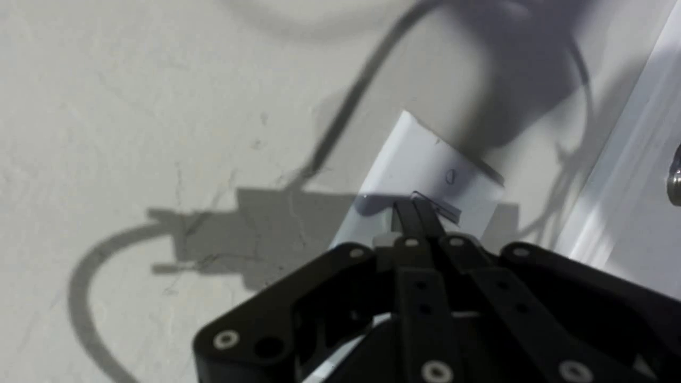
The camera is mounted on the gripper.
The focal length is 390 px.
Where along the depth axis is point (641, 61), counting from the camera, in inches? 9.7 inches.
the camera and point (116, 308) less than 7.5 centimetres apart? No.
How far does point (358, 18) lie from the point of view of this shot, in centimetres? 15.4 centimetres.
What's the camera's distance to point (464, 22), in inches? 7.0 inches.
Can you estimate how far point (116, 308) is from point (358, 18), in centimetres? 13.9 centimetres.
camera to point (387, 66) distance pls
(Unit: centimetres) 16.4 centimetres.
